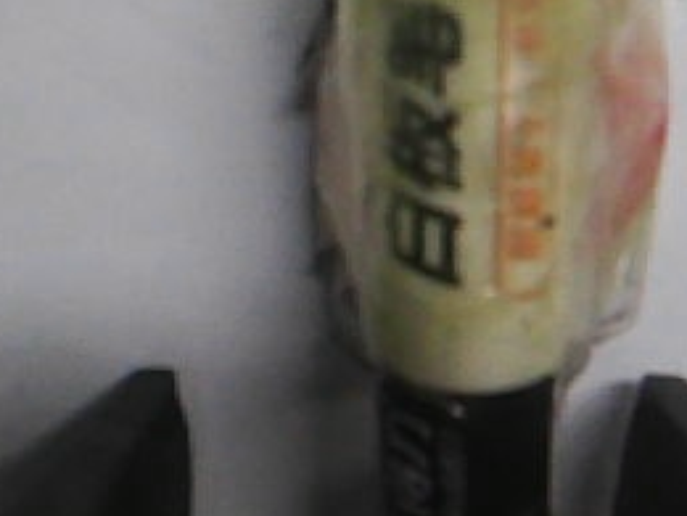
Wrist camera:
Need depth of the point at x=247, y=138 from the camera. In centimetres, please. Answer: 11.3 centimetres.
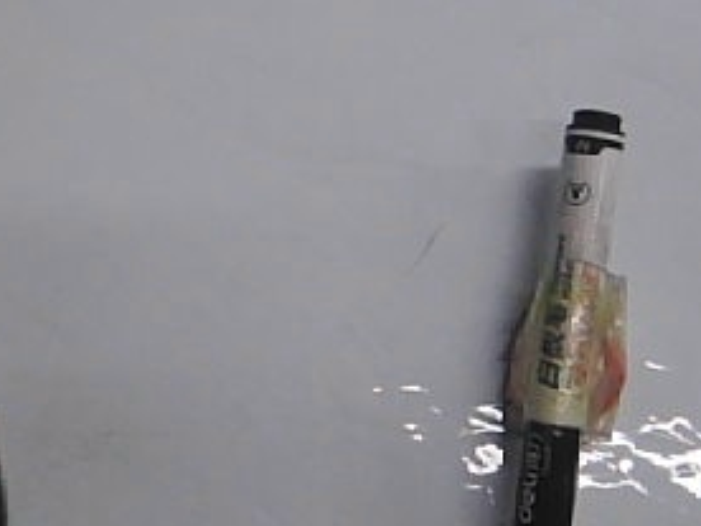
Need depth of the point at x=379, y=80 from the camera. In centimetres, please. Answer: 34.5 centimetres.
